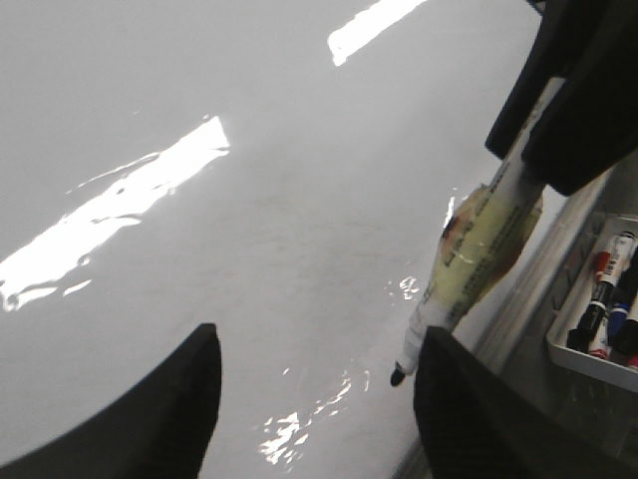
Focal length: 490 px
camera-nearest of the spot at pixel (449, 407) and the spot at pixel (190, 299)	the spot at pixel (449, 407)
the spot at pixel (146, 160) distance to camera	281 mm
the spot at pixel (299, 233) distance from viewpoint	289 mm
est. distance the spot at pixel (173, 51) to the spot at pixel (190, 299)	165 mm
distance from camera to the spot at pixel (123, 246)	256 mm
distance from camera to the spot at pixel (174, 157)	287 mm
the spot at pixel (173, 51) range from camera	319 mm
